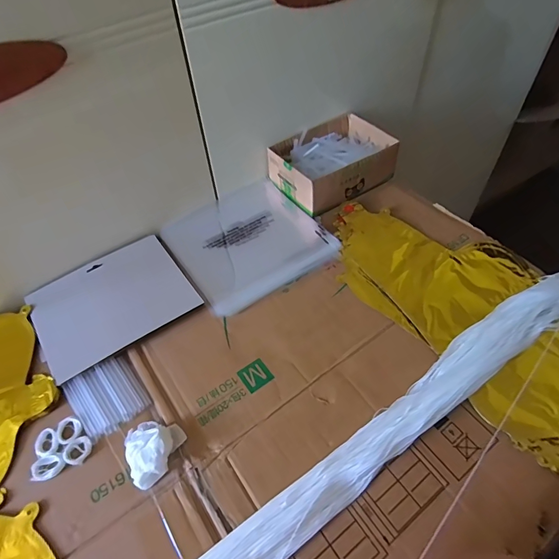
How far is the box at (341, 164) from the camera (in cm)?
65.4
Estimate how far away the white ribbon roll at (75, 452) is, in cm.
40.7
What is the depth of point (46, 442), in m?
0.410
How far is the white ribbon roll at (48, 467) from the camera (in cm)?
39.7
